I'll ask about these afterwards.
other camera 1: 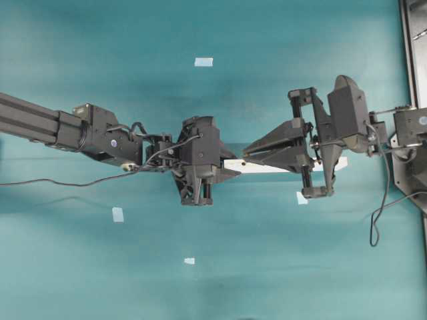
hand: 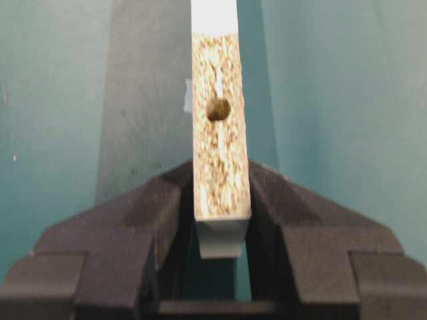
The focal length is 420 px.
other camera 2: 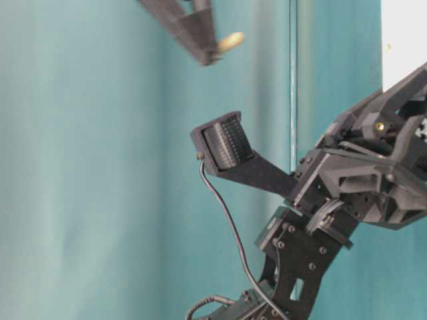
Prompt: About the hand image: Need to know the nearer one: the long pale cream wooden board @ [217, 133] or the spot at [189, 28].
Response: the long pale cream wooden board @ [217, 133]

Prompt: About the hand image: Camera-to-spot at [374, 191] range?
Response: approx. 18.0 centimetres

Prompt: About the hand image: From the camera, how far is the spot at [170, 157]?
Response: approx. 18.8 centimetres

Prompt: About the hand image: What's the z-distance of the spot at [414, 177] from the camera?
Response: approx. 18.2 centimetres

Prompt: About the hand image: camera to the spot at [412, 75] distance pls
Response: approx. 20.3 centimetres

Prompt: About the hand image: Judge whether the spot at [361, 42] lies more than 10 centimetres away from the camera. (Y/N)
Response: Y

